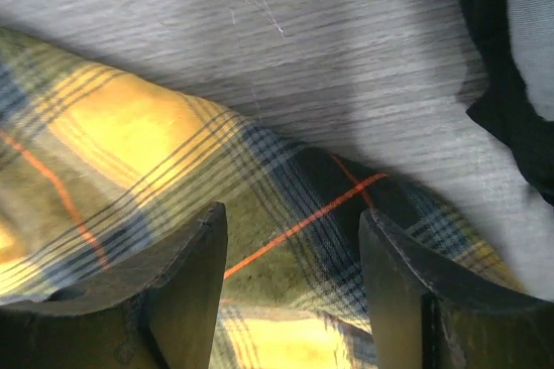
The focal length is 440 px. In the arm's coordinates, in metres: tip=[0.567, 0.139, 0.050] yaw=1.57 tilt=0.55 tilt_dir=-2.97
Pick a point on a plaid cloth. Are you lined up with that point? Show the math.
Plaid cloth: pixel (51, 159)
Where the gripper would land: (294, 200)
Offset right in the image ≈ -0.093 m
Offset up in the image ≈ 0.012 m
Image right, in the arm's axes = (cos(yaw), sin(yaw)) = (cos(1.57), sin(1.57)) = (0.001, 1.000)
Image up, in the arm's axes = (-sin(yaw), cos(yaw)) = (-1.000, 0.001)
Move = offset right × image right + offset up × image up = -0.093 × (0.001, 1.000) + 0.012 × (-1.000, 0.001) = (-0.012, -0.093) m
New position = tip + move = (0.567, 0.139) + (-0.012, -0.093) = (0.555, 0.046) m
Distance to move = √((-0.012)² + (-0.093)²) = 0.094 m
Lined up (within 0.02 m)? 0.094 ≥ 0.02, so no
